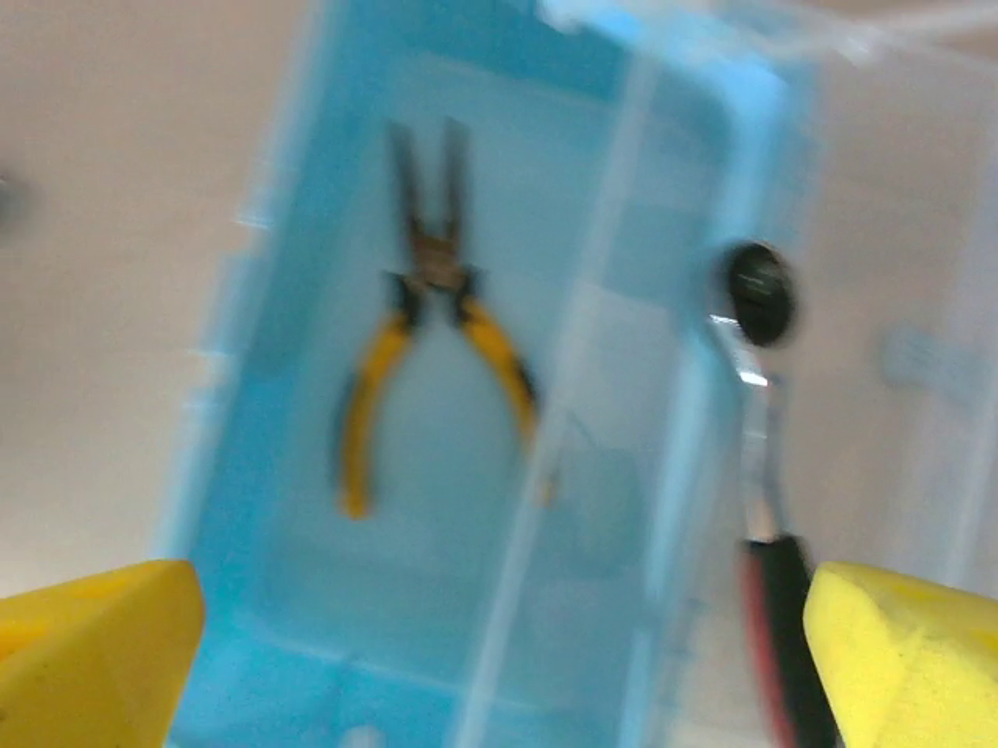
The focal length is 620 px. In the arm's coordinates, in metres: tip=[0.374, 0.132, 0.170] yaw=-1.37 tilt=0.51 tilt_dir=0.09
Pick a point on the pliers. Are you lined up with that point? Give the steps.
Pliers: pixel (438, 271)
Spot straight below the gripper: (478, 473)
Offset right in the image ~ -0.016 m
Offset up in the image ~ 0.080 m
Image right, in the arm's axes = (cos(yaw), sin(yaw)) = (cos(-1.37), sin(-1.37)) = (0.199, -0.980)
Image up, in the arm's axes = (-sin(yaw), cos(yaw)) = (0.980, 0.199)
Move = offset right * image right + offset up * image up = -0.016 * (0.199, -0.980) + 0.080 * (0.980, 0.199) = (0.075, 0.032) m
New position = tip + move = (0.374, 0.132) + (0.075, 0.032) = (0.449, 0.164) m
Length of the move = sqrt(0.075**2 + 0.032**2) = 0.082 m
Lined up (within 0.02 m)? 0.082 >= 0.02, so no
